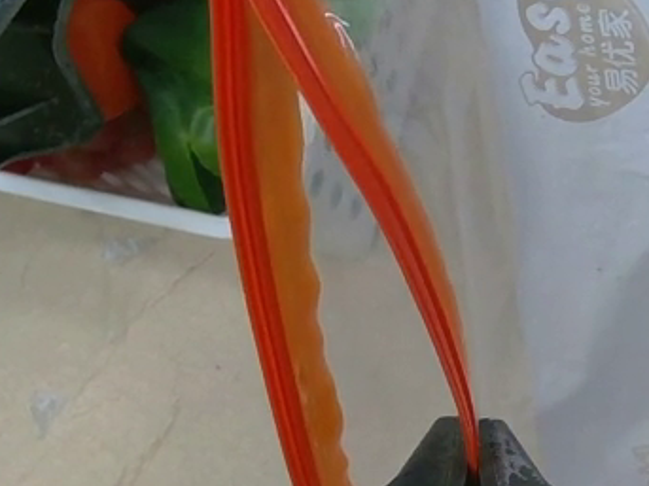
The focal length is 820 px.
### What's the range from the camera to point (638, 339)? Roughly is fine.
about 9 in

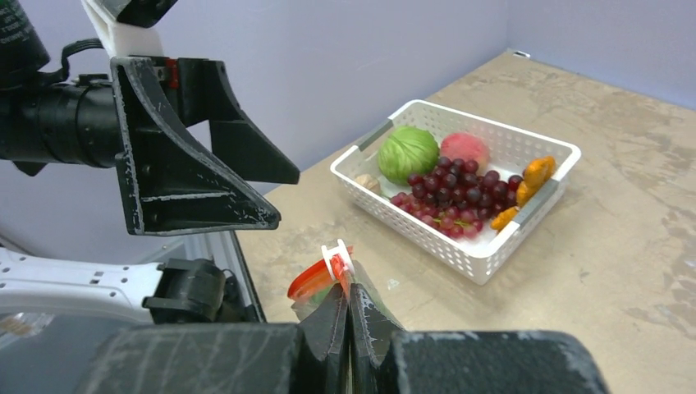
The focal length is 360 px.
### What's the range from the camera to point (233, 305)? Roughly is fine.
about 21 in

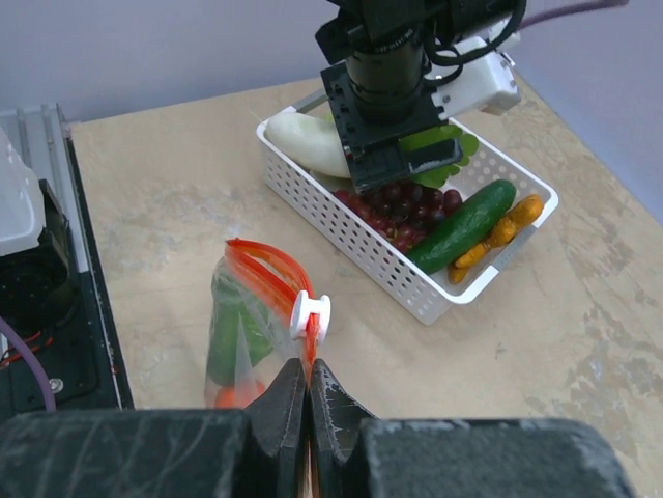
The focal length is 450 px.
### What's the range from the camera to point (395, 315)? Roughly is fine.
about 20 in

